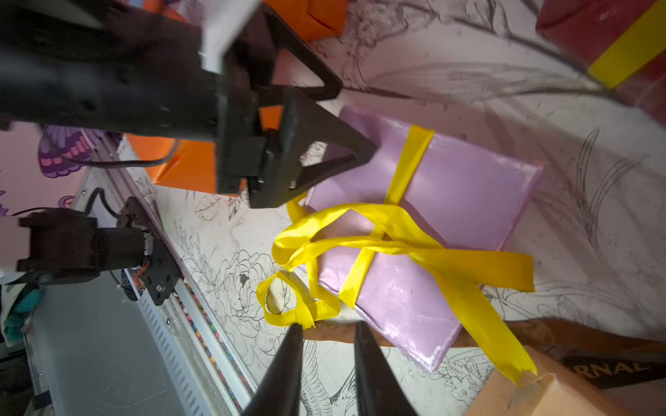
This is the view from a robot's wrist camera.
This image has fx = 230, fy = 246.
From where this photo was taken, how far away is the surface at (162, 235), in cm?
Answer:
40.4cm
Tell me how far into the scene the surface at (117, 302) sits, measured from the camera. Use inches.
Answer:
17.5in
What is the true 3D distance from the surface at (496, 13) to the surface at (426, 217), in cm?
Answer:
20.1cm
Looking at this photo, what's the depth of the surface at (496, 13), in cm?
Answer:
21.1cm
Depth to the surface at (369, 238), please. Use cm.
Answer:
15.6cm
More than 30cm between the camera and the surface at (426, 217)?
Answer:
no
